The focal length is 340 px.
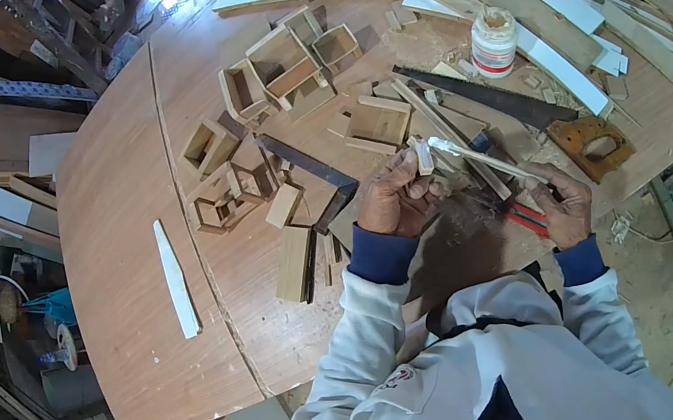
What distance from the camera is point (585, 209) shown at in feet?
1.043

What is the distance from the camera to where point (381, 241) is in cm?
36.2

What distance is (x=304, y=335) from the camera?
2.015 feet

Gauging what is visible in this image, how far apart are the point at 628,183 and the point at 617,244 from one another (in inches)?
35.04

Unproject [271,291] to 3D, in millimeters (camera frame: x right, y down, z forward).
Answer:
(-132, 161, 655)

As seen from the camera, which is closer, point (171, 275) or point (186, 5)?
point (171, 275)

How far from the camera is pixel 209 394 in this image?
2.267ft

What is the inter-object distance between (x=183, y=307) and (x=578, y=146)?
0.896m

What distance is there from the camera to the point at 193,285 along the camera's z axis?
0.737 metres

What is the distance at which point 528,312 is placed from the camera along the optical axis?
1.268 ft

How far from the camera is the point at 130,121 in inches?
37.57

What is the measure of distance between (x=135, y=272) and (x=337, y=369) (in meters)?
0.750

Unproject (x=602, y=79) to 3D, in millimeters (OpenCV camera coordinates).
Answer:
(494, -270, 462)

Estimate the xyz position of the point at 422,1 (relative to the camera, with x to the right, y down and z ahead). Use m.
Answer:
(0.158, -0.436, 0.582)

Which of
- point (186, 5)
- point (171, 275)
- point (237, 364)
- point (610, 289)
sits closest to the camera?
point (610, 289)

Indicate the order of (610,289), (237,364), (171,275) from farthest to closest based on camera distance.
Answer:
(171,275)
(237,364)
(610,289)

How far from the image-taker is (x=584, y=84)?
450mm

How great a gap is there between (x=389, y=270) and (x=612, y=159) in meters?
0.453

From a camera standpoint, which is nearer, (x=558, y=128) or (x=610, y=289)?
(x=610, y=289)

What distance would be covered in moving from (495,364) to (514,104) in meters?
0.458

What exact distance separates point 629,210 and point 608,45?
964 mm

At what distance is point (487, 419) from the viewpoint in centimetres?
17.5

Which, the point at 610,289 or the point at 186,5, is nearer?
the point at 610,289
